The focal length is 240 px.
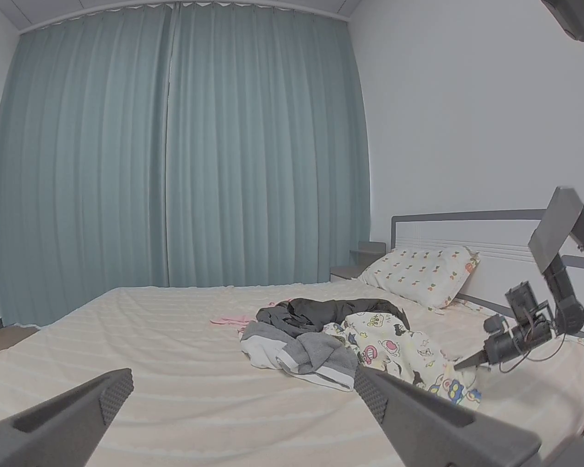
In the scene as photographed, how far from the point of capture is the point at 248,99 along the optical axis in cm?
173.3

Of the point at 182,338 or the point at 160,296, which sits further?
the point at 160,296

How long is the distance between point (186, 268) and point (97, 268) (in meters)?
0.70

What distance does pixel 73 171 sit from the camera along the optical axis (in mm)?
1291

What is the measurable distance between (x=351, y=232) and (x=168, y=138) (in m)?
1.66

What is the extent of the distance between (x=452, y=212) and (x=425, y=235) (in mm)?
233

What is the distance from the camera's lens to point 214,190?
1.66 metres

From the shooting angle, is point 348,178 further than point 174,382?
Yes

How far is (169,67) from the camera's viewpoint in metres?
1.51

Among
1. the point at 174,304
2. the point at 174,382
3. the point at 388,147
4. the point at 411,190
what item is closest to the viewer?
the point at 174,382

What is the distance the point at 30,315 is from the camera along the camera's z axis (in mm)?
1138

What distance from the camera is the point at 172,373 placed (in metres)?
0.48

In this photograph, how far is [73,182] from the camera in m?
1.29

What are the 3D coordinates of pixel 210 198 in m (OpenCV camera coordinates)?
(-0.580, -0.257, 1.648)

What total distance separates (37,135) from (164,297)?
5.795 ft

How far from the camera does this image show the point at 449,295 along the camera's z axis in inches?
40.39

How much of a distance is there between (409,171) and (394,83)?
70.8cm

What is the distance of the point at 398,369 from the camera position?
51.3 cm

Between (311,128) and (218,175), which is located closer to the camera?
(218,175)

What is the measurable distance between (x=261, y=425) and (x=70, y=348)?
0.65 meters

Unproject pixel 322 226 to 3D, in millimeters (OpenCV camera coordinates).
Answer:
(249, -61, 1970)

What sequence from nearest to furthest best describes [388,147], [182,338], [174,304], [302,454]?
[302,454] → [182,338] → [174,304] → [388,147]

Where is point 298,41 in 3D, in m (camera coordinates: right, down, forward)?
(0.134, -1.746, 1.876)
